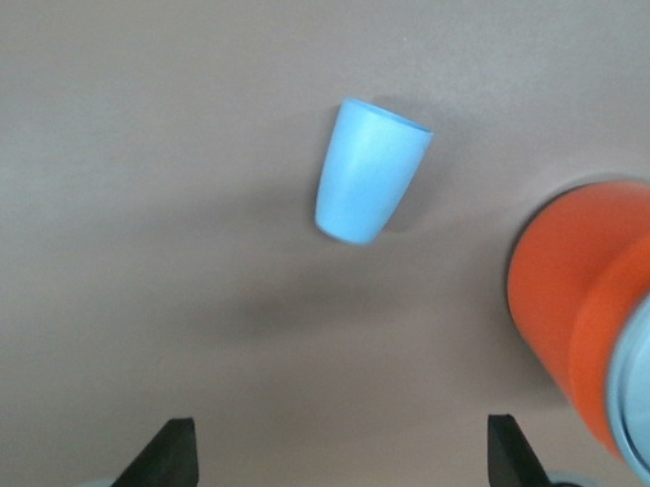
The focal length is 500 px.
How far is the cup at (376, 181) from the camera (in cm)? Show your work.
True size ~ 6.9 cm
Edges: (325, 159), (404, 193)
Apparent size = sqrt((404 - 325)**2 + (193 - 159)**2) = 86 px
Distance from the camera = focal length * true size / apparent size = 500 * 6.9 / 86 = 40.1 cm
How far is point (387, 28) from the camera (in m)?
0.41
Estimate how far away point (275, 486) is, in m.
0.52
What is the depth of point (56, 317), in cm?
48.3
